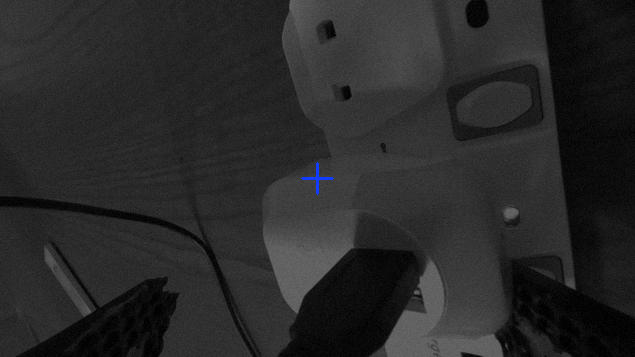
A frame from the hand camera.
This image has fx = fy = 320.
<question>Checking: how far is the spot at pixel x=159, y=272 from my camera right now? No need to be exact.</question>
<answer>It's 295 mm away.</answer>
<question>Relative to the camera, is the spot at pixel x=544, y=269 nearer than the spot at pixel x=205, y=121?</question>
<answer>yes</answer>
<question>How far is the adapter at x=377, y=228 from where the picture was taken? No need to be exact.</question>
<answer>73 mm from the camera.</answer>
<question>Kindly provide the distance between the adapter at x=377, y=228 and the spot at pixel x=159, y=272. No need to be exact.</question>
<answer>About 282 mm, straight-line.</answer>
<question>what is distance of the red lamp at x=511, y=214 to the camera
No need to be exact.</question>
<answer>It's roughly 89 mm from the lens.</answer>
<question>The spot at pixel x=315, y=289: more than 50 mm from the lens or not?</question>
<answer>yes</answer>
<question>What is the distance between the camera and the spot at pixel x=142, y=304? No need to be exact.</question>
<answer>That's 83 mm.</answer>
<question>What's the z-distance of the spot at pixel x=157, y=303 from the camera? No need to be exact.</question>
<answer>The spot at pixel x=157, y=303 sits about 90 mm away.</answer>
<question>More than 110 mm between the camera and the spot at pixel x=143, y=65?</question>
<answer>yes</answer>
